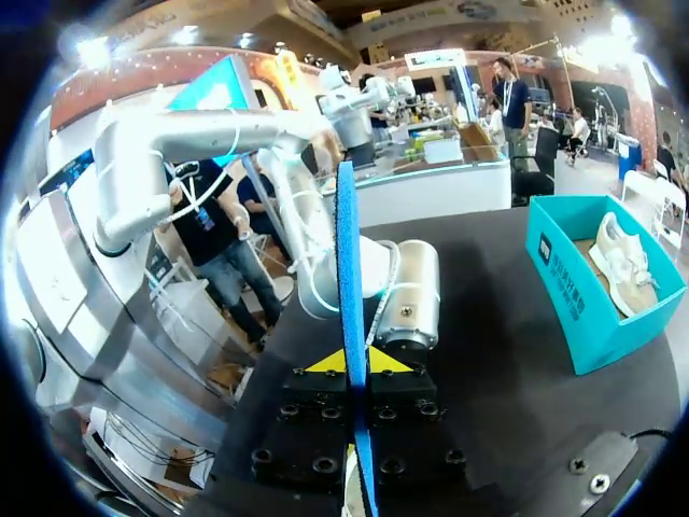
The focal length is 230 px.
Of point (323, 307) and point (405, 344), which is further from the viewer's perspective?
point (323, 307)

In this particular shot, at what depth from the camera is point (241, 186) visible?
1916mm

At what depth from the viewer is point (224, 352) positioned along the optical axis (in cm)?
106.0

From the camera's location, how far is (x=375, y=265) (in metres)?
0.350

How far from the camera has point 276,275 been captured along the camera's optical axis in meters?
2.241

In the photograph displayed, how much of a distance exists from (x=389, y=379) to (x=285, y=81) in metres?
5.566

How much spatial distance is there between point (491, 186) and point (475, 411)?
1.165 metres

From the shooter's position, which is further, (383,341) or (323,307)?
(323,307)

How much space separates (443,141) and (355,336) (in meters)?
1.279

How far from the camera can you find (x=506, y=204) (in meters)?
1.088

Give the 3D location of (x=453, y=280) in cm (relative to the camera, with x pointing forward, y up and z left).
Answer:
(48.4, -3.5, -21.3)

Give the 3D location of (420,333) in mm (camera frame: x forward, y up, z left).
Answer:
(300, -96, -85)

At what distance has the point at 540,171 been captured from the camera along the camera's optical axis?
137.2 cm

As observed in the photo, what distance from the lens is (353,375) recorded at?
0.085 meters

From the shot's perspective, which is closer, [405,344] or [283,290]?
[405,344]

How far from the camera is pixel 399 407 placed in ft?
0.231

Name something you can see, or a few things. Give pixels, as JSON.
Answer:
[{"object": "beige shoe", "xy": [622, 260]}, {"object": "insole", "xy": [348, 269]}]

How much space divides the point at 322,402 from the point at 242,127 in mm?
446
